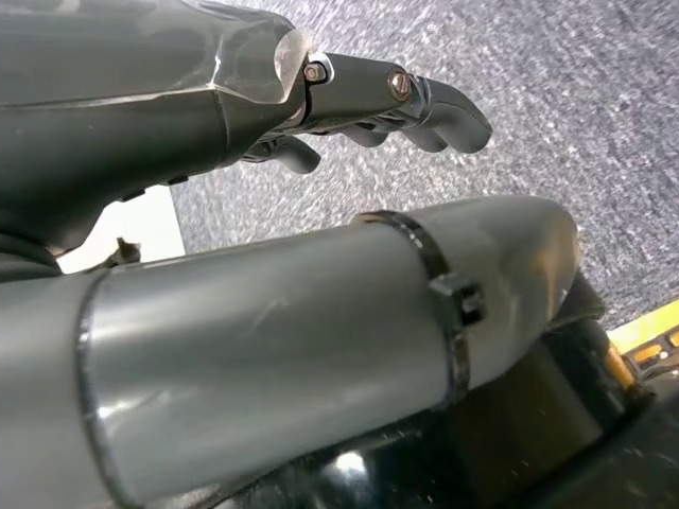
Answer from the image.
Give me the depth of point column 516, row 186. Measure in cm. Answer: 64.6 cm
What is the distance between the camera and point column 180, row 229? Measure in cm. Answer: 136.3 cm
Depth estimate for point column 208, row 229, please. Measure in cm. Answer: 127.1 cm
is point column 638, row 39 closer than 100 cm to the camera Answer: yes
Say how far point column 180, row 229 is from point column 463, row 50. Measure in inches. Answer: 37.6 in
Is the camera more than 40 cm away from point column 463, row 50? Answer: yes
